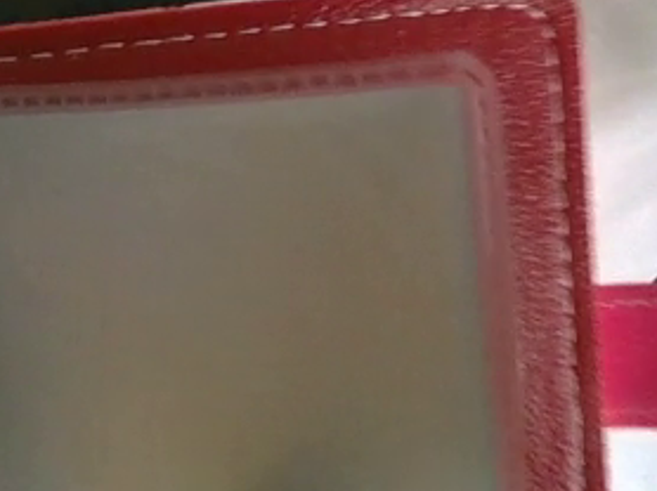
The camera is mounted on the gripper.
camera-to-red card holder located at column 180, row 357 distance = 0.09m
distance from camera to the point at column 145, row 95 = 0.09m
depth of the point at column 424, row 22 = 0.08m
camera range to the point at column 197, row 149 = 0.08m
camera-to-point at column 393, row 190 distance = 0.08m
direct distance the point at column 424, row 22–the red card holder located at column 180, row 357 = 0.04m
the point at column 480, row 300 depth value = 0.08m
